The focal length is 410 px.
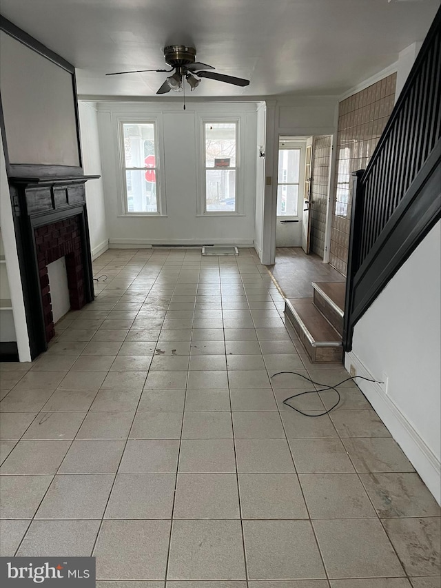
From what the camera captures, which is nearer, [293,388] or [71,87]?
[293,388]

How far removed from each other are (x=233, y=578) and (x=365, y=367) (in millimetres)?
1767

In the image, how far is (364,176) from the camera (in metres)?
3.05

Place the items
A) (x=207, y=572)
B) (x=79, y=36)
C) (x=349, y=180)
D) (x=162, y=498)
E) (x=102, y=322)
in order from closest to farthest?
(x=207, y=572) → (x=162, y=498) → (x=79, y=36) → (x=102, y=322) → (x=349, y=180)

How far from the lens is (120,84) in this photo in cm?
538

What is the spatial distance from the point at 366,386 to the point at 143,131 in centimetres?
693

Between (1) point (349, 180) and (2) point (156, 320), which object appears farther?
(1) point (349, 180)

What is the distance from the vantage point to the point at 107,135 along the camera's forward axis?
803 cm

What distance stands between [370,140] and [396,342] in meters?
3.61

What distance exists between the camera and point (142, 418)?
108 inches

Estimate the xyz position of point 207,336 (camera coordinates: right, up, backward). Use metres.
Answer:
(-0.13, -0.42, -4.09)

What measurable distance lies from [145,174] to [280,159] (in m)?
2.75

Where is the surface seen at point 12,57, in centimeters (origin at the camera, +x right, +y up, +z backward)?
(-165, 187, -328)

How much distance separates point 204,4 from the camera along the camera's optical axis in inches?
112

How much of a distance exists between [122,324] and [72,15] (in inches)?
108

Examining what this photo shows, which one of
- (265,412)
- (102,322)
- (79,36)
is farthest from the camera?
(102,322)

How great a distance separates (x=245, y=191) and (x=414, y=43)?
4.83m

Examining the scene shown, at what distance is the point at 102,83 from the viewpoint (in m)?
5.30

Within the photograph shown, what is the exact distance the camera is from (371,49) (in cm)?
393

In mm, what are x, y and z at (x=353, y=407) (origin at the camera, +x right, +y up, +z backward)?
(913, -779, -2838)

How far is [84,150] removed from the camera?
7.02 meters

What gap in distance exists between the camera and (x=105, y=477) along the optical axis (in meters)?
2.20

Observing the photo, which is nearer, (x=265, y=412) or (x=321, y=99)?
(x=265, y=412)
